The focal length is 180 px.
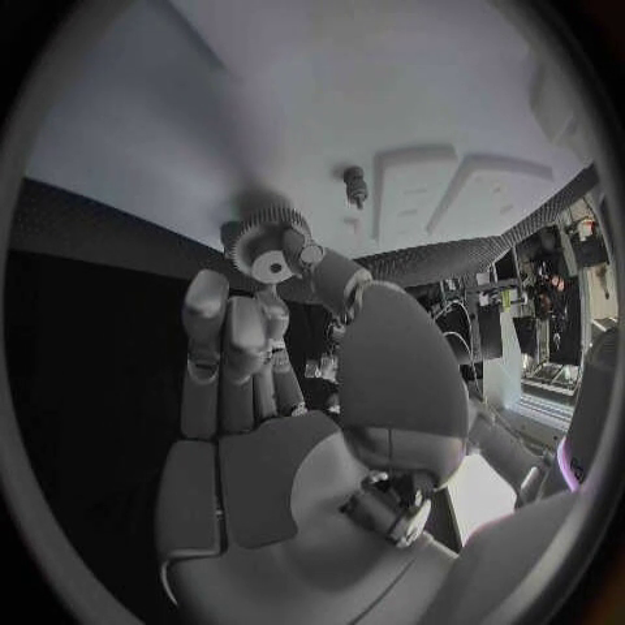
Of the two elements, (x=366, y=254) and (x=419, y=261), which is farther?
(x=419, y=261)

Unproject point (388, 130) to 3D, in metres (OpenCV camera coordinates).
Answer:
(0.043, -0.077, 0.068)

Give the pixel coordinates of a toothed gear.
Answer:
(267,244)

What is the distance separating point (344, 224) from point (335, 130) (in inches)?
3.77

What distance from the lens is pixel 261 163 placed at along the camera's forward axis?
0.085 m

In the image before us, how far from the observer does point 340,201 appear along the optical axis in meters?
0.128

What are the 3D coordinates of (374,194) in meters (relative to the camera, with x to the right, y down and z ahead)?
(0.053, -0.074, 0.120)

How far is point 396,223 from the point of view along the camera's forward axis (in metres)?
0.153

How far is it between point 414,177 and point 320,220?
0.085m

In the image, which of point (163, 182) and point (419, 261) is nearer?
point (163, 182)

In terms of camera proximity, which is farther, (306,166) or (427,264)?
(427,264)

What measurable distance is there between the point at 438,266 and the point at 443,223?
259mm

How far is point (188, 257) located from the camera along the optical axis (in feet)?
0.582

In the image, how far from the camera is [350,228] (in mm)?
171

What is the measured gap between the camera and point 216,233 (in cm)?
14.1

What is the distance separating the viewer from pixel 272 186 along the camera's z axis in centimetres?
10.5

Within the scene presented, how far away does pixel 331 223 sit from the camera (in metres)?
0.159
